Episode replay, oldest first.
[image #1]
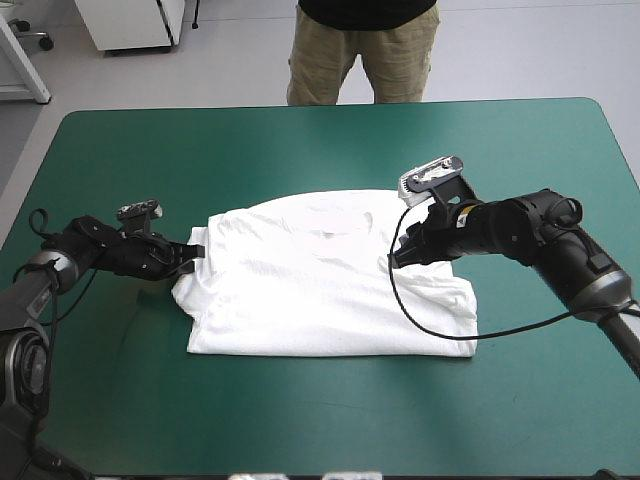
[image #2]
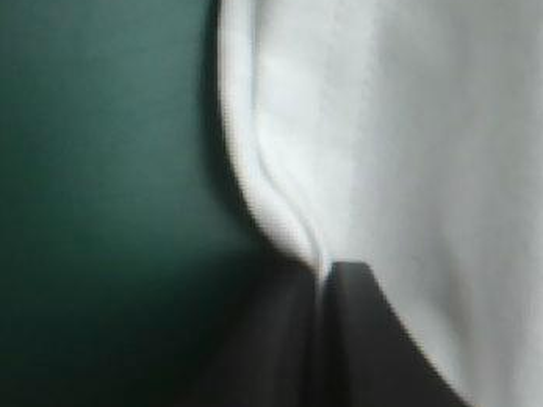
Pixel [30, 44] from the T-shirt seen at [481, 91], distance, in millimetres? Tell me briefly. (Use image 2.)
Best guess: 66 millimetres.
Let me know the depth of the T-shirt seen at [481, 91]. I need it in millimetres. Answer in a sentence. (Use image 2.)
That's 116 millimetres.
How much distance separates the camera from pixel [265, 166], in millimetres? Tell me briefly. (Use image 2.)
Depth: 114 millimetres.
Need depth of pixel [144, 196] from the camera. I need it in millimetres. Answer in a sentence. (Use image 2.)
I'd estimate 112 millimetres.
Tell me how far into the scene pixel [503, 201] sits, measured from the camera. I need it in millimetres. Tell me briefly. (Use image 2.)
Close to 117 millimetres.
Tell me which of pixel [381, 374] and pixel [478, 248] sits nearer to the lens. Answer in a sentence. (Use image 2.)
Pixel [381, 374] is in front.
